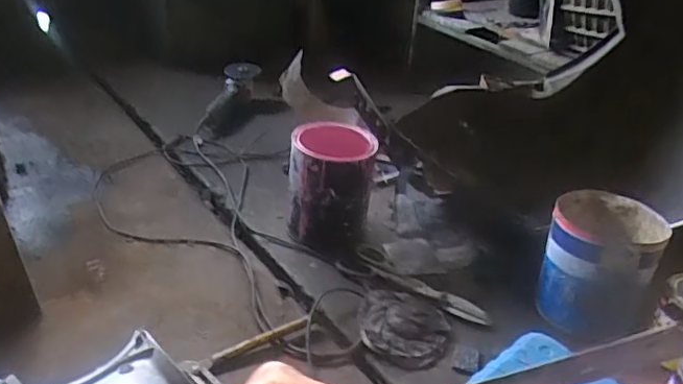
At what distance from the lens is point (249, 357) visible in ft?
2.848

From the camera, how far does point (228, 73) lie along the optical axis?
1599mm

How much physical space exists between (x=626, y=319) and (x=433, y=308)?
0.998ft

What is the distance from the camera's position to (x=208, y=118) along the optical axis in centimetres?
142.0

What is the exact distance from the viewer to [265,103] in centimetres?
160.5

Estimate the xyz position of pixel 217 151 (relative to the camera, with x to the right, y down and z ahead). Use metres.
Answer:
(-0.287, -0.093, 1.355)

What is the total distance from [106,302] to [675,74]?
125.3 cm

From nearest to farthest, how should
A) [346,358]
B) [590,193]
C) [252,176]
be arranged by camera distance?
[346,358] < [590,193] < [252,176]

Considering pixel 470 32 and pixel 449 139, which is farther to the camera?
pixel 470 32

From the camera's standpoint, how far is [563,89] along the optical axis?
1.206 metres

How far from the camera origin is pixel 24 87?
1.481m

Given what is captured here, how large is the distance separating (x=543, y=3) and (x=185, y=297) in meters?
1.051

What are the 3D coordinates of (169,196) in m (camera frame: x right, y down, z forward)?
(-0.372, 0.010, 1.266)

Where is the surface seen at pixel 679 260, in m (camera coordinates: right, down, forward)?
(0.595, 0.121, 1.028)

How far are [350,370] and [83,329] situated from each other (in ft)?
1.369

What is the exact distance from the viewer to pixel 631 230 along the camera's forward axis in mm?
958

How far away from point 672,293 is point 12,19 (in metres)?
1.599

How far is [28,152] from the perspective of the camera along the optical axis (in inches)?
52.39

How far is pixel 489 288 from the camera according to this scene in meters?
1.033

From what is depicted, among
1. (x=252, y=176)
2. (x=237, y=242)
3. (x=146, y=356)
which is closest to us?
(x=146, y=356)

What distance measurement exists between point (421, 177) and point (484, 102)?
245mm

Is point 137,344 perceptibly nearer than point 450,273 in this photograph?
Yes
